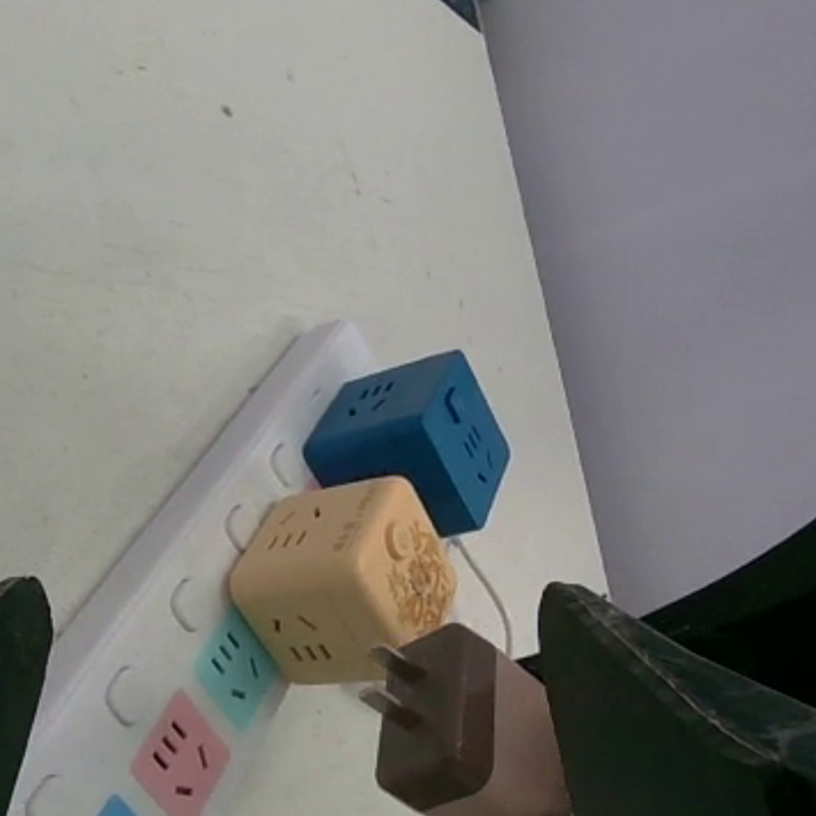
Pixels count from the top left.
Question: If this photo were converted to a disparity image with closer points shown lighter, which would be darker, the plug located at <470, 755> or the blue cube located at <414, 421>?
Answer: the blue cube

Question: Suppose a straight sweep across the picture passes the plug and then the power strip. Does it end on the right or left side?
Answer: left

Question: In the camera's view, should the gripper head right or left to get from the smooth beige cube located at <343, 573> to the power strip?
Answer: left

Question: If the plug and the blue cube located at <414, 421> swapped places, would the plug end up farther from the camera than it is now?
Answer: yes

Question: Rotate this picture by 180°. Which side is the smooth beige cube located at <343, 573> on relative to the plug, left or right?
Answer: right

